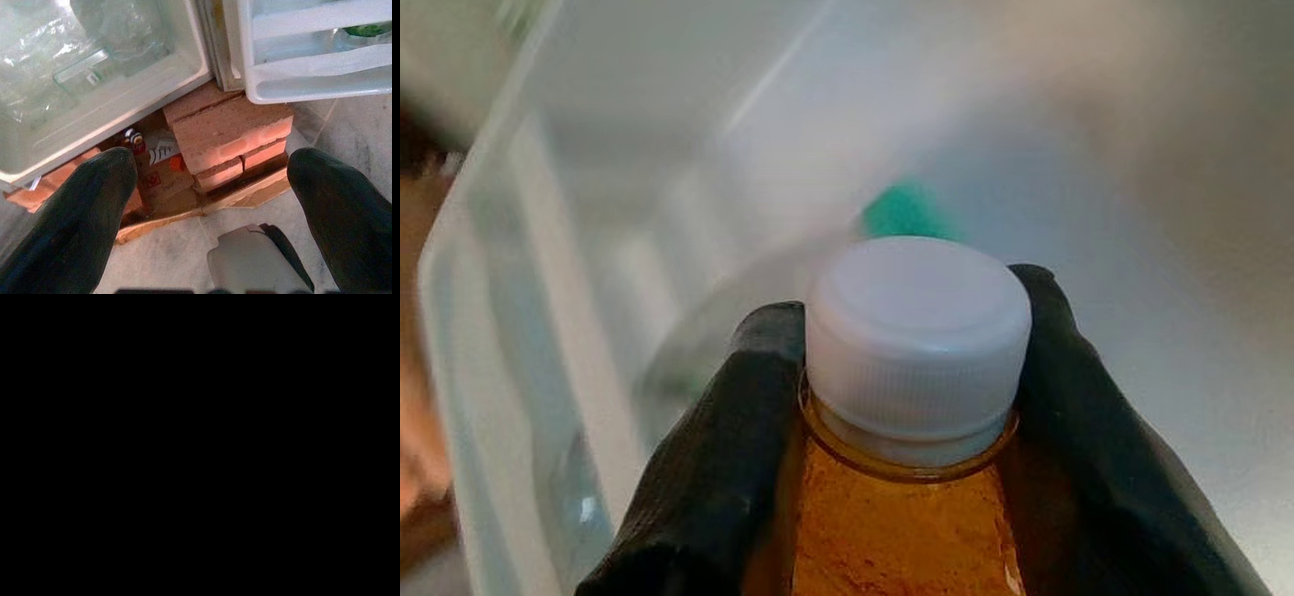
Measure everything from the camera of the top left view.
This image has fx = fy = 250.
Looking at the bricks at column 227, row 132, how wide is it? Tell me briefly. Answer: 9.5 centimeters wide.
How long is the bricks at column 227, row 132, measured along its longest visible side? Tell me briefly. Answer: Looks like 19.0 centimeters.
